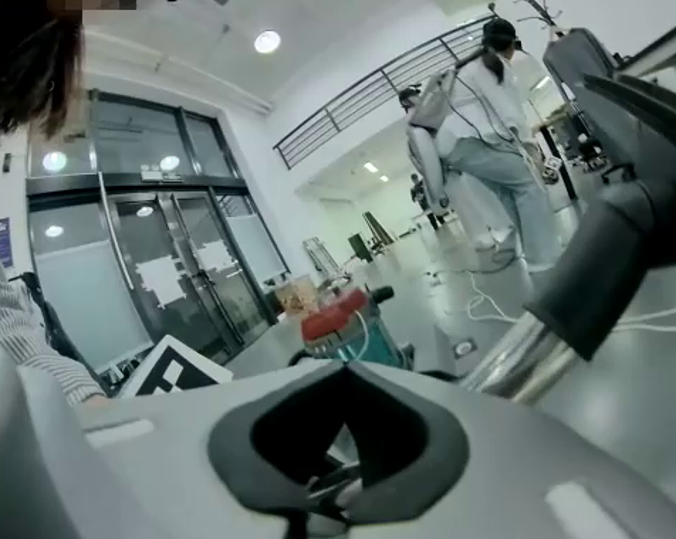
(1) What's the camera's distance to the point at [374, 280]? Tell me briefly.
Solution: 2.94 meters or so.
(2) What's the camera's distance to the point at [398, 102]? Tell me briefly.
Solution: 3.61 meters or so.
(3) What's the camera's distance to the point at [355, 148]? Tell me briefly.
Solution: 4.24 meters or so.
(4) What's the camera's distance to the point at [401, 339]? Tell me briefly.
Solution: 1.11 meters or so.
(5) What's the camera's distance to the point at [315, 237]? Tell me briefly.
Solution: 4.86 meters or so.
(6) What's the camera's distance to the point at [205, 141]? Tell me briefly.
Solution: 3.62 meters or so.
